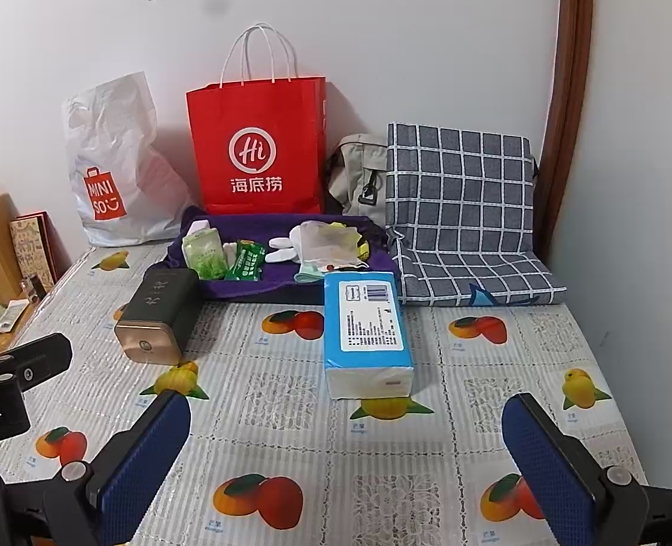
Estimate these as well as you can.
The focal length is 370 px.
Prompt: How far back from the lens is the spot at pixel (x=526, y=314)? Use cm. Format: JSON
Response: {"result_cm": 48.7}

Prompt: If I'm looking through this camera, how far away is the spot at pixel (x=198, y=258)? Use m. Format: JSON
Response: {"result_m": 0.531}

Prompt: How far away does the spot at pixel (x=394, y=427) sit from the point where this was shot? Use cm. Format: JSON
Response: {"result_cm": 35.1}

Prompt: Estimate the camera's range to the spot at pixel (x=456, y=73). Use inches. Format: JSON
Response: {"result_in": 24.4}

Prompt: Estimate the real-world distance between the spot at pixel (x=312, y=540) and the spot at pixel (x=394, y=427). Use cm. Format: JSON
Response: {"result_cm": 14.4}

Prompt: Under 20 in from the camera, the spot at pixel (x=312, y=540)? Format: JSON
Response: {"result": true}

